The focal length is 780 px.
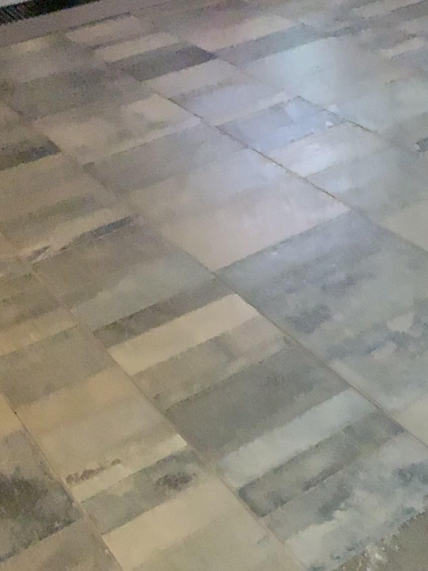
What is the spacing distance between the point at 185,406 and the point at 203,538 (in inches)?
16.3

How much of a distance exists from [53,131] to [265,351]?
1.74 meters

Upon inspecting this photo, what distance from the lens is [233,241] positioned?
2.63 meters

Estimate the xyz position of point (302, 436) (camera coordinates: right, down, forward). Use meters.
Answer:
(0.22, 0.37, 1.90)

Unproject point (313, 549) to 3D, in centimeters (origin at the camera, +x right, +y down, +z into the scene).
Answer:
(21, 56, 163)

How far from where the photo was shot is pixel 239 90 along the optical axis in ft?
12.0

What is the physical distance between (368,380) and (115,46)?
2866 mm

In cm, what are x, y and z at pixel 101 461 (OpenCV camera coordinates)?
(-27, 43, 187)

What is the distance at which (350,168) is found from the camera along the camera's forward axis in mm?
2990

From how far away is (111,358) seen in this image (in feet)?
7.15

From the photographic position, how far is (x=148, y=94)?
3.70m

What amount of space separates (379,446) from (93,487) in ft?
2.26

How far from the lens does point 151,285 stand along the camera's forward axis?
2.46 meters

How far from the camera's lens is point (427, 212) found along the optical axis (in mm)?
2704

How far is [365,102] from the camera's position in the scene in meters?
3.47

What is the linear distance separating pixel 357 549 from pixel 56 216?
1703 millimetres

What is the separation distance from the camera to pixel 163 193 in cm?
292
